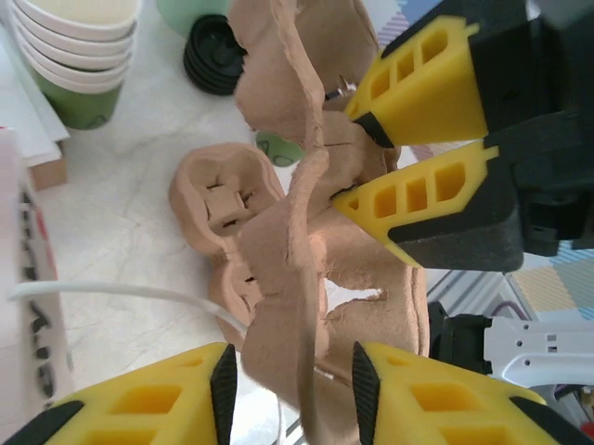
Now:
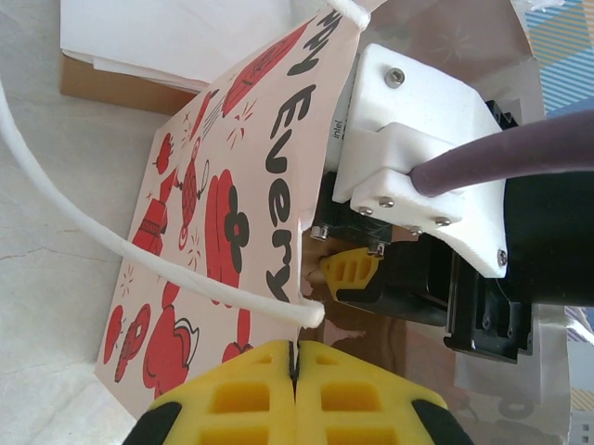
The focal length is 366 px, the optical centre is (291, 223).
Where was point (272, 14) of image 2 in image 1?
out of view
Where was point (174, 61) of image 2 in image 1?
out of view
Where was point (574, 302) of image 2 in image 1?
on the gripper
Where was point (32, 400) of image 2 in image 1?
out of view
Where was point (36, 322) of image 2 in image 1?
out of view
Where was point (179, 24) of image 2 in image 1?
out of view
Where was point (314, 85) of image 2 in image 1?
out of view
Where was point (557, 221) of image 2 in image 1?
moved
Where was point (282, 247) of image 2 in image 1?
moved
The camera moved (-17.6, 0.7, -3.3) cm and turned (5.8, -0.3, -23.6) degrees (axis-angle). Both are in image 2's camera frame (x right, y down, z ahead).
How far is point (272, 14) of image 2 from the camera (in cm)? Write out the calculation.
Match in image 1: out of view, so can't triangulate
Estimated depth ≈ 36.0 cm
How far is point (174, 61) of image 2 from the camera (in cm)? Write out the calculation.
Match in image 1: out of view, so can't triangulate
Estimated depth ≈ 29.3 cm
